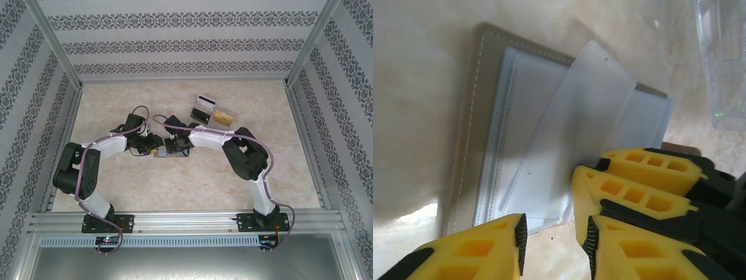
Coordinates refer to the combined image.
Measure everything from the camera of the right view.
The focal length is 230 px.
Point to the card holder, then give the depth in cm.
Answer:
(475, 116), 9.7 cm

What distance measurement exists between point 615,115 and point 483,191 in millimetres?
90

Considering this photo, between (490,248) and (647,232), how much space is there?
5.0 cm

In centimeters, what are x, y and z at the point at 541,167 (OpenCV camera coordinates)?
(-0.8, 1.3, 12.0)

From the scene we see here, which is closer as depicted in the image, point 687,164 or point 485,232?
point 485,232

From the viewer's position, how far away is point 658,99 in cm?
17.0

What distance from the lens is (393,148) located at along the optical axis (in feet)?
0.273

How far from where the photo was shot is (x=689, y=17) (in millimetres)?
181

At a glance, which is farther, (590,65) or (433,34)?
(590,65)

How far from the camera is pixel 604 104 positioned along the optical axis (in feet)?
0.444

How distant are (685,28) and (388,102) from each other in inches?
8.20

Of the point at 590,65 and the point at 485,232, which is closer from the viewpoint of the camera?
the point at 485,232

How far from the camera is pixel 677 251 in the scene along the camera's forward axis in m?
0.062

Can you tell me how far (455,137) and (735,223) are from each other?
118mm

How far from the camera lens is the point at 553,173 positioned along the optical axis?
0.127m

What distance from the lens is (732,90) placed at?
0.291 meters

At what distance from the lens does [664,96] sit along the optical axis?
193 mm

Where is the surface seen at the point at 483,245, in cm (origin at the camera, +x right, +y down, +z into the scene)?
(-2.3, 3.2, 7.1)
